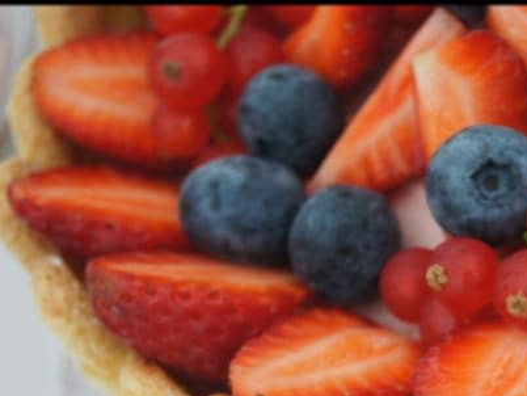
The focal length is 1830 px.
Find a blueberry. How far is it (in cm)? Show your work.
Position in the image: (240, 209)
Edge pixels: (178, 202), (295, 215)
Size in pixels = √((295 - 178)² + (215 - 202)²) = 118 px
Physical size ≈ 1.6 cm
Depth = focal length · physical size / size in pixels = 1830 · 1.6 / 118 = 24.8 cm
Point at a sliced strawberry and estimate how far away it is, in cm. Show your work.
Position in the image: (188, 307)
Edge pixels: (93, 299), (306, 299)
Size in pixels = 306 - 93 = 213 px
Physical size ≈ 2.8 cm
Depth = focal length · physical size / size in pixels = 1830 · 2.8 / 213 = 24.1 cm
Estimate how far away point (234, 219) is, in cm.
24.5
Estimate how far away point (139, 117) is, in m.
0.27
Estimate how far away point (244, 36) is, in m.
0.27
